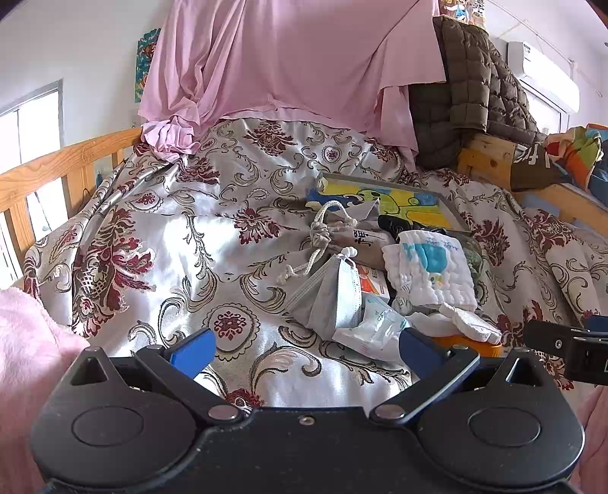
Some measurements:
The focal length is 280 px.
Is it the case that pixel (207, 84) is closer to the camera than the bedspread at (160, 243)? (Y/N) Answer: N
Say the depth of pixel (388, 455). Tell me briefly. Answer: Looks like 0.046 m.
Roughly how far is the bedspread at (160, 243) from pixel (486, 389) in the actual scene? Tell me briefly. Answer: Looks like 0.355 m.
Estimate how far from the lens pixel (486, 389) is. Tell me briefly. Answer: About 0.062 m.
I want to know how far pixel (512, 153) is from the camera. Tell me briefly. Answer: Around 0.656 m.
Taking pixel (547, 300) as the reference, how far behind it is pixel (458, 85) in depth? Tell me briefly. Answer: Roughly 0.391 m farther from the camera.
How far is pixel (381, 243) to pixel (512, 153)? Tell me briefly. Answer: approx 0.658 m
Estimate how far from the lens pixel (381, 243) is. Tell me briefly. Answer: Roughly 0.396 m from the viewpoint.
